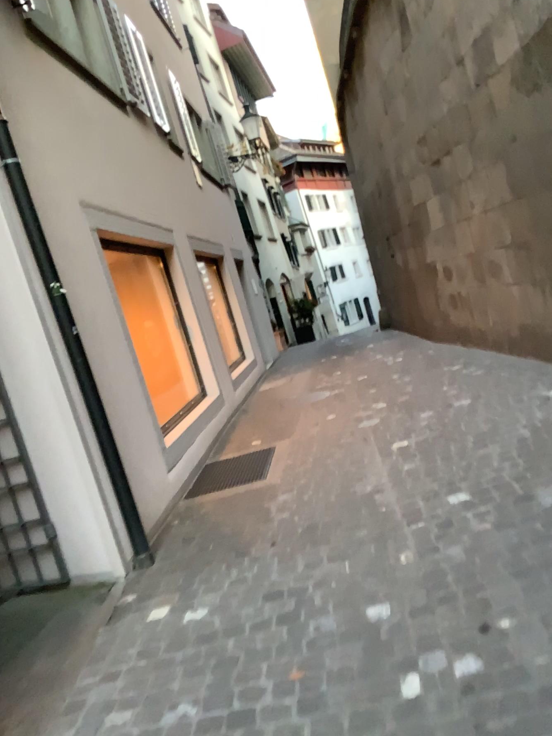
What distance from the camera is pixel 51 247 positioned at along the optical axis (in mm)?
3872

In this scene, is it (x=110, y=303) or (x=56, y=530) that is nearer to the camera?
(x=56, y=530)

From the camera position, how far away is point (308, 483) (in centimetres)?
440

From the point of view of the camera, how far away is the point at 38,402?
3.52 meters

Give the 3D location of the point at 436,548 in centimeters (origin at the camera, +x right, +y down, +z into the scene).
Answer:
(71, 80, 293)

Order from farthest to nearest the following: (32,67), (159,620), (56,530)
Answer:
(32,67) → (56,530) → (159,620)

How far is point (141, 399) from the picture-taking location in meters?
4.64

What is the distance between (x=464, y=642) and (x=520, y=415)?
8.06 feet

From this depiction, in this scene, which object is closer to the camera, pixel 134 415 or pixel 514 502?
pixel 514 502

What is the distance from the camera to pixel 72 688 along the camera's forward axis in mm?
2581

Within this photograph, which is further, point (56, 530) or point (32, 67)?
point (32, 67)

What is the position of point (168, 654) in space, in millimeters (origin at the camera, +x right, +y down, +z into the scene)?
(-428, 1146, 2641)

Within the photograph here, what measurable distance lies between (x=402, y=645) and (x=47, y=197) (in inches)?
127

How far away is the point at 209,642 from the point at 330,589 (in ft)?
1.82

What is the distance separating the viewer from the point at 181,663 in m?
2.55

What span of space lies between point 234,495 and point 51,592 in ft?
4.54

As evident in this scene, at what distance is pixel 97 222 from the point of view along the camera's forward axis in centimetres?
484

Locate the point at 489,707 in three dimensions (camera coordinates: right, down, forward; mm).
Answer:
(611, 973, 1905)

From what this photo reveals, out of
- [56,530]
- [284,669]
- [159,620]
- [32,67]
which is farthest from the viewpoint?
[32,67]

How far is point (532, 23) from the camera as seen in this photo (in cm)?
438

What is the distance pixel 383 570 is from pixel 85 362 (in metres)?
2.04

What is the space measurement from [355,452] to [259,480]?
0.73 meters

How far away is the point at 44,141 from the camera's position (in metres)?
4.19
